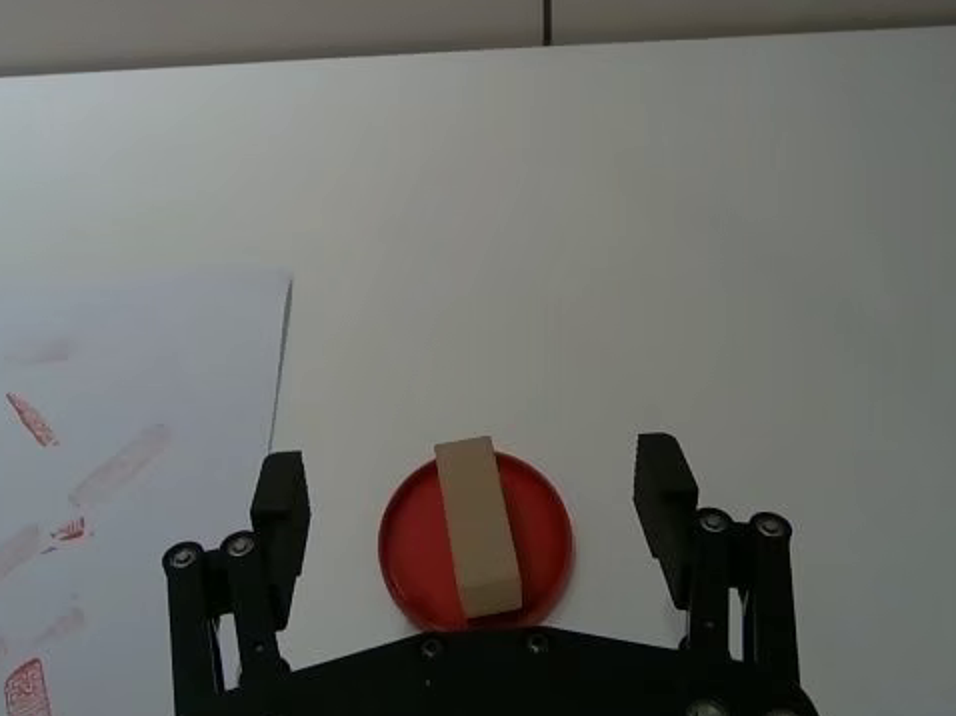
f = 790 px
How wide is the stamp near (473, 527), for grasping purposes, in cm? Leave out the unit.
1.9

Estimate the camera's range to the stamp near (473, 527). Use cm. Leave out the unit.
23.6

